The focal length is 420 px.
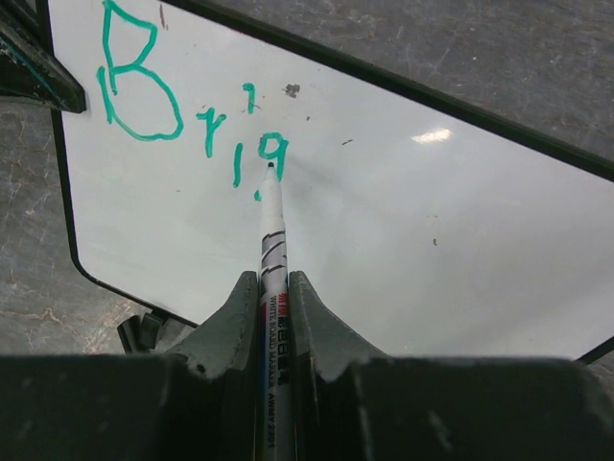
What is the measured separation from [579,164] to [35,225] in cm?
35.1

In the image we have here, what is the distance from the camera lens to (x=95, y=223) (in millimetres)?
247

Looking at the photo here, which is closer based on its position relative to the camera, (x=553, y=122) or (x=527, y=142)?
(x=527, y=142)

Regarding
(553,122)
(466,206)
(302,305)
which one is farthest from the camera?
(553,122)

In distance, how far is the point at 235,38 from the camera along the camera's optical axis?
15.8 centimetres

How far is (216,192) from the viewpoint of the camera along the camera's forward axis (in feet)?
0.68

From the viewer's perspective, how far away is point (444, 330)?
228 millimetres

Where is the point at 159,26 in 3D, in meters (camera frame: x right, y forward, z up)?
(-0.059, 0.161, 0.081)

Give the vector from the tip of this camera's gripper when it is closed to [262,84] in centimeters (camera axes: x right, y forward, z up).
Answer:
(-0.7, 1.8, 7.7)

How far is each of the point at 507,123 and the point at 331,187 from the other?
74 millimetres

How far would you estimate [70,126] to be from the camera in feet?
0.67

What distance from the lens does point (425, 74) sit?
34.7cm

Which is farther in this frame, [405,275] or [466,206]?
[405,275]

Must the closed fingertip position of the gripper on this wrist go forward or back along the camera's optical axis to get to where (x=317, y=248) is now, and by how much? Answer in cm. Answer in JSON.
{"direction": "forward", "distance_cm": 6.5}

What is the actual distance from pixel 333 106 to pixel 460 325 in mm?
134

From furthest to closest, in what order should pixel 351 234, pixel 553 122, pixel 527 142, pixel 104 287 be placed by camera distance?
1. pixel 553 122
2. pixel 104 287
3. pixel 351 234
4. pixel 527 142

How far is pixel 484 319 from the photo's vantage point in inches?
8.47

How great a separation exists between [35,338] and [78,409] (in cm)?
33.8

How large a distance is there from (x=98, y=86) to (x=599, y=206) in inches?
8.57

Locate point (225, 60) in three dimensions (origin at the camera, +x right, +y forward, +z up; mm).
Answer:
(-33, 164, 68)

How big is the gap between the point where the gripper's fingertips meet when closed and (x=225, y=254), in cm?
9.3

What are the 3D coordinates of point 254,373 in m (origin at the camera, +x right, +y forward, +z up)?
(-0.012, 0.089, -0.031)

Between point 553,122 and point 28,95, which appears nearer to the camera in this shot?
point 28,95

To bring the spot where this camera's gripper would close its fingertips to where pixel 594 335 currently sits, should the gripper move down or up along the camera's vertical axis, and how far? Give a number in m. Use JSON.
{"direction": "down", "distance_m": 0.032}

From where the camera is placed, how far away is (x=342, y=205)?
0.19 metres

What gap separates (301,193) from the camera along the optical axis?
196mm

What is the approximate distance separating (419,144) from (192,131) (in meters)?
0.10
